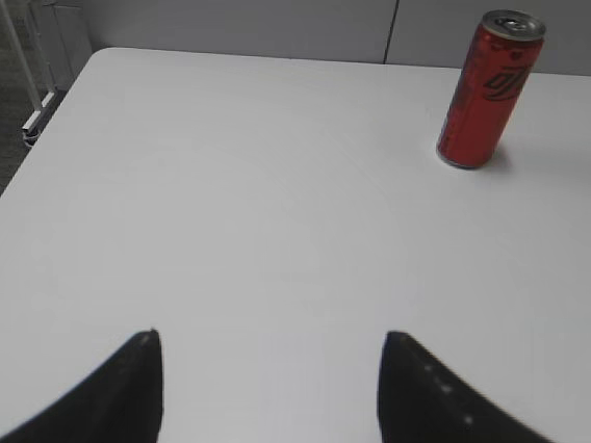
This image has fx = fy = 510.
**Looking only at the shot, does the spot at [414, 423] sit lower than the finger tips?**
yes

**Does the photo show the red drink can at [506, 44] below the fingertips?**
no

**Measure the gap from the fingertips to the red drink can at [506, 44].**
0.419 m

